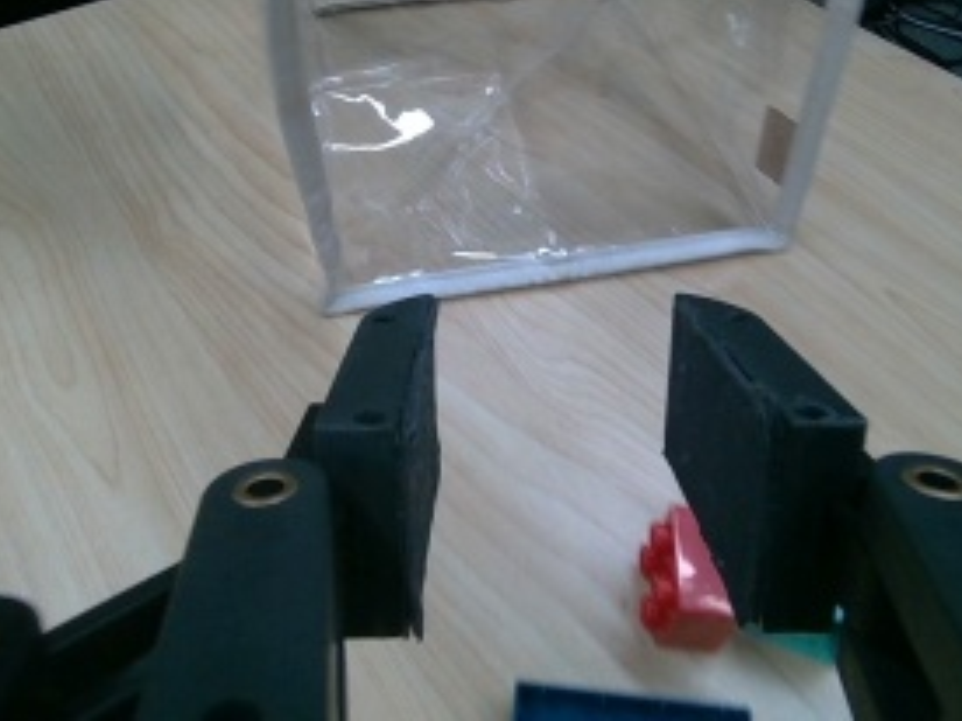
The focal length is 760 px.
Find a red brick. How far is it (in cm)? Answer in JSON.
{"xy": [687, 579], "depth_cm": 20.7}
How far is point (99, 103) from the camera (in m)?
0.39
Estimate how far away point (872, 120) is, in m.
0.40
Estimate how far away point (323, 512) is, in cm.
6.3
